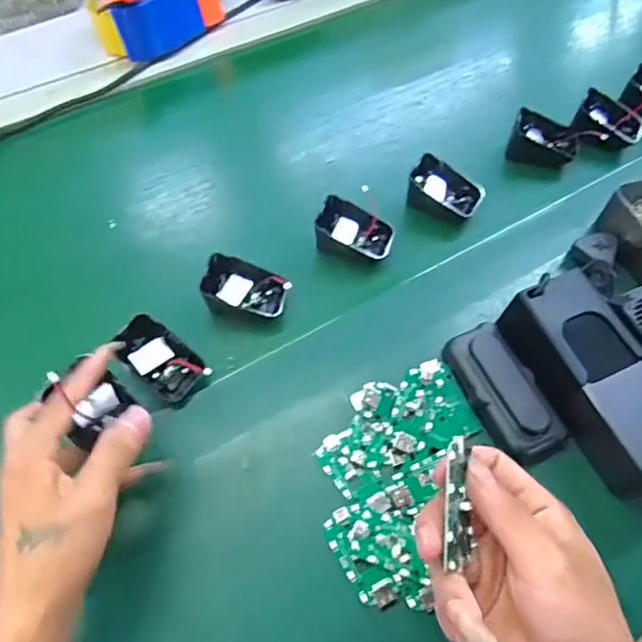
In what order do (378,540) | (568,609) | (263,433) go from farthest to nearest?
(263,433), (378,540), (568,609)

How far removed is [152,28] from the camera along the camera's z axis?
639mm

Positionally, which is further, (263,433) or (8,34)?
(8,34)

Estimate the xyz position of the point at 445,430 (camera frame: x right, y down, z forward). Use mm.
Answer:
(92, 80, 397)

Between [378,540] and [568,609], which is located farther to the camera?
[378,540]

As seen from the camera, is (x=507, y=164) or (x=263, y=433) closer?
(x=263, y=433)

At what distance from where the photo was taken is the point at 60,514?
283mm

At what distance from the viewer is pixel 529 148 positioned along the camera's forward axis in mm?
556

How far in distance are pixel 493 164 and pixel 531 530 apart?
42.2 centimetres

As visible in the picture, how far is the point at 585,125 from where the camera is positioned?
0.557 meters

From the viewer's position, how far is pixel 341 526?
36.7 centimetres

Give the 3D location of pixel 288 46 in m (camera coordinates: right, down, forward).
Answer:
(-0.045, -0.381, 0.747)

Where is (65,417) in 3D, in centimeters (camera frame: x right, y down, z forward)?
(-15.3, 5.7, 32.2)

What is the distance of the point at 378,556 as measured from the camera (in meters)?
0.353

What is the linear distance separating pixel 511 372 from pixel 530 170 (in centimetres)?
27.0

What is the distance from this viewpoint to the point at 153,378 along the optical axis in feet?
1.386

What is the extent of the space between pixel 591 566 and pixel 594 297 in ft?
0.709

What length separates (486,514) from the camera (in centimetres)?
26.9

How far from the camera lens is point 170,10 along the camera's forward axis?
0.638 meters

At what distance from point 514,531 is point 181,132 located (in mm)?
653

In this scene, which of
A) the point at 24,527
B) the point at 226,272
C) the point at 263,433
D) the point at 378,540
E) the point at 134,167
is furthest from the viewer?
the point at 134,167

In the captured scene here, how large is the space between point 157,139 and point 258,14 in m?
0.212

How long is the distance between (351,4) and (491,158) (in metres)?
0.317
